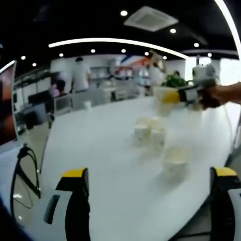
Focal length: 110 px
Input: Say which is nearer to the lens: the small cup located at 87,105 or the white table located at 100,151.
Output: The white table.
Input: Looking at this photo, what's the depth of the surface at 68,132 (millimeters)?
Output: 619 millimeters.
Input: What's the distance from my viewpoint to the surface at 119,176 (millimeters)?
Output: 291 millimeters.
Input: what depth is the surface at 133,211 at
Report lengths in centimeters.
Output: 18.1 centimeters.
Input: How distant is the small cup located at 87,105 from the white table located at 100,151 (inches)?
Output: 26.6 inches.
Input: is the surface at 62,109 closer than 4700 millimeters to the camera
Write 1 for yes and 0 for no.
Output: 1
